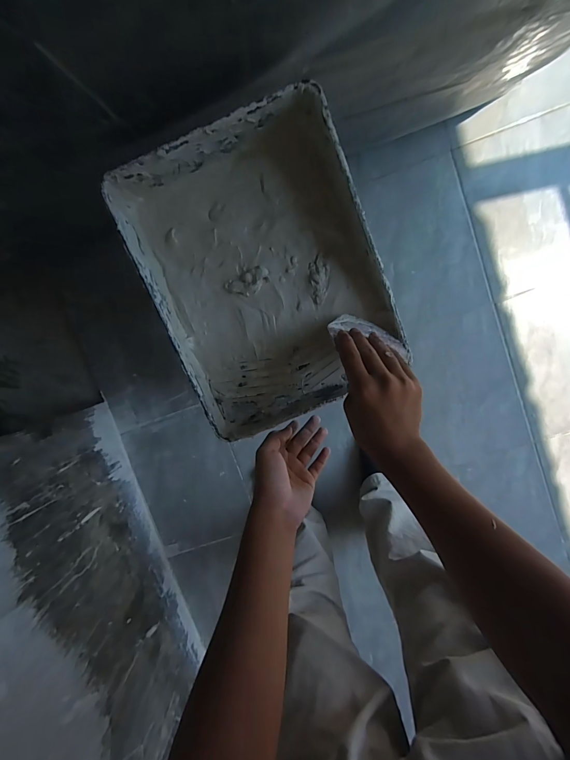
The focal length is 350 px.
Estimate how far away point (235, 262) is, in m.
0.403
